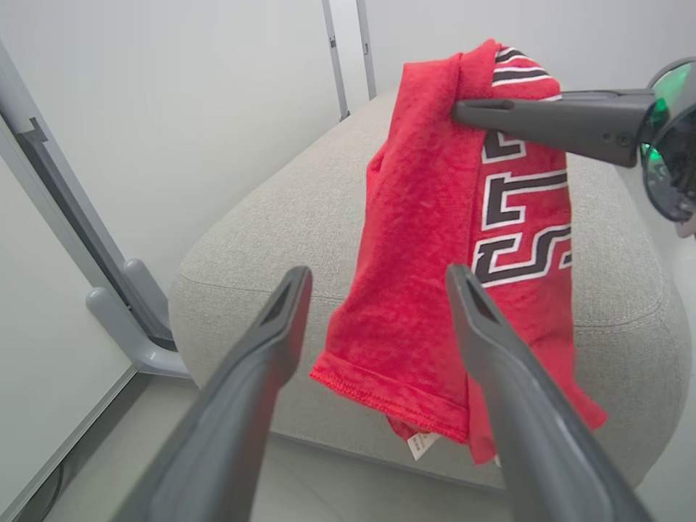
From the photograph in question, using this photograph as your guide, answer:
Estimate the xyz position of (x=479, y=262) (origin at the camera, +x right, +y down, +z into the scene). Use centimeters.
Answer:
(6.3, 0.1, 16.3)

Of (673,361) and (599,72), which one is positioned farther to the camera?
(599,72)

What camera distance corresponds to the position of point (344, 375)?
0.196 meters

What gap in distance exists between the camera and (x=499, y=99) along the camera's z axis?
15.1 centimetres

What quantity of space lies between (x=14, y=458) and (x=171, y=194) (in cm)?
48.1

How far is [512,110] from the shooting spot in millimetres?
144

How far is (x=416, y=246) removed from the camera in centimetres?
17.7

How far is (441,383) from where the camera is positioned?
0.597 ft

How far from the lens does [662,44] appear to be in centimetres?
87.0

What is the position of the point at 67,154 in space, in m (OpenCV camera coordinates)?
(-0.426, -0.162, 0.568)

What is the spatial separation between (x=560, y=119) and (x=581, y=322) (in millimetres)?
189

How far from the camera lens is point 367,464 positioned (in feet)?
1.752

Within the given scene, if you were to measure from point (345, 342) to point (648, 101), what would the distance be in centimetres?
17.2

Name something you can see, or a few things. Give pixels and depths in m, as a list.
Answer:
- seat [251, 240]: 0.423 m

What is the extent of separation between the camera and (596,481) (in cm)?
4.5

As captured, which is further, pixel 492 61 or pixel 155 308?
pixel 155 308

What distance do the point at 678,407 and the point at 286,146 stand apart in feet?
3.524

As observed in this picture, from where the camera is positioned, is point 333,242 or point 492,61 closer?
point 492,61
